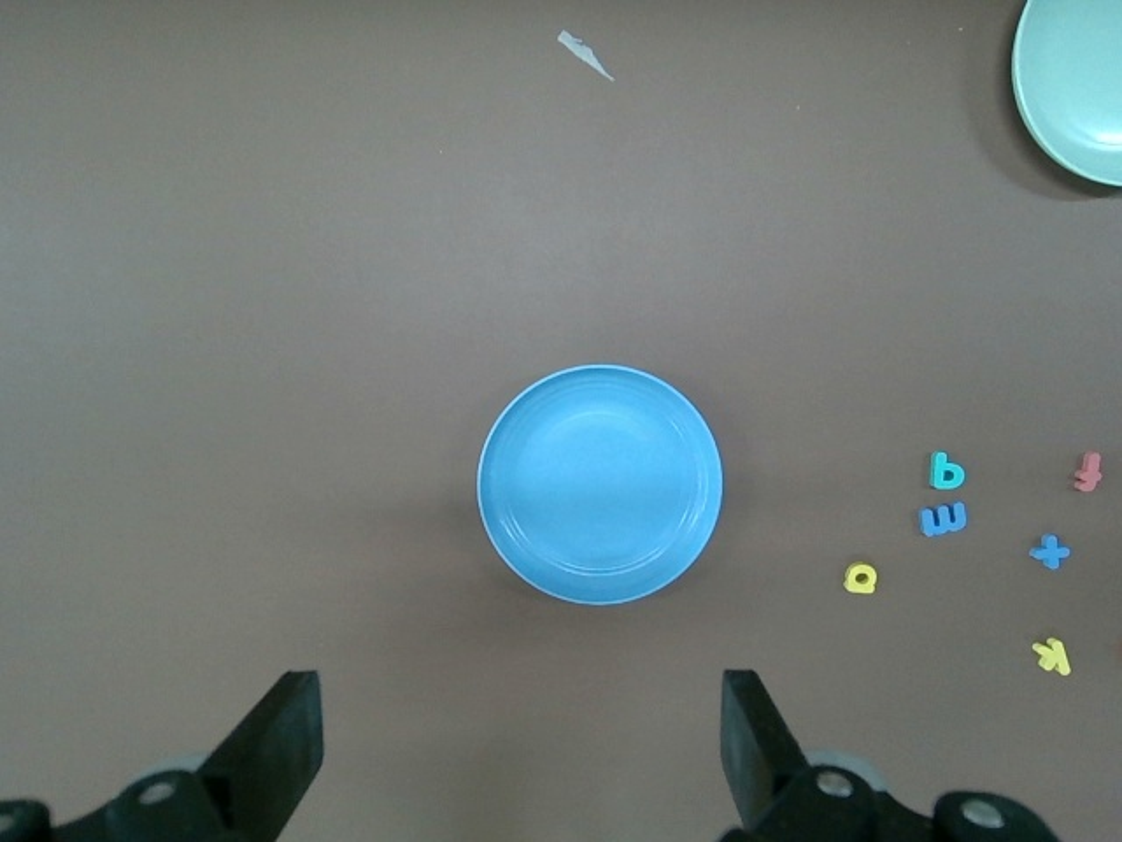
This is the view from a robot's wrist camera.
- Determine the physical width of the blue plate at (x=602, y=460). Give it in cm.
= 19.7
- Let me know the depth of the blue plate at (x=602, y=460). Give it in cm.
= 56.5
